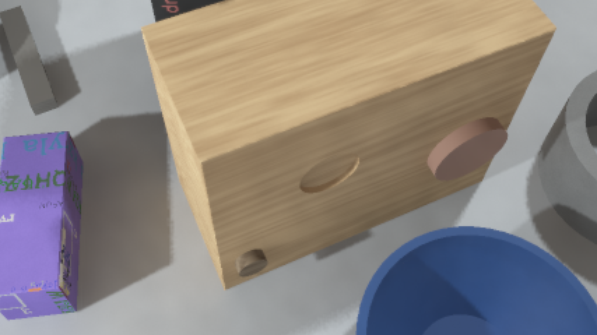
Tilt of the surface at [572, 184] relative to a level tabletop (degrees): 90
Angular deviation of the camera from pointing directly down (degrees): 30
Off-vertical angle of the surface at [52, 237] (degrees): 89
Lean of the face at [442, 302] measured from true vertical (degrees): 44
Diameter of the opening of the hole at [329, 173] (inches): 1
